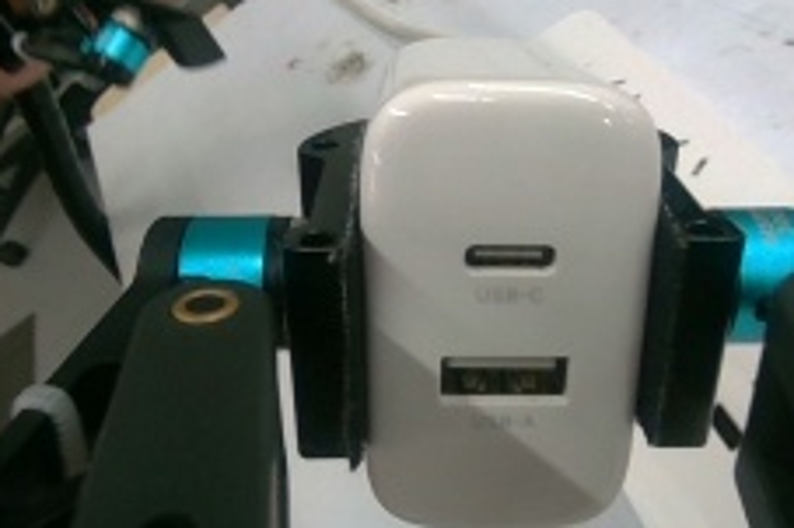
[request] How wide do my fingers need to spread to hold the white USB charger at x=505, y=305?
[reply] 3.3 centimeters
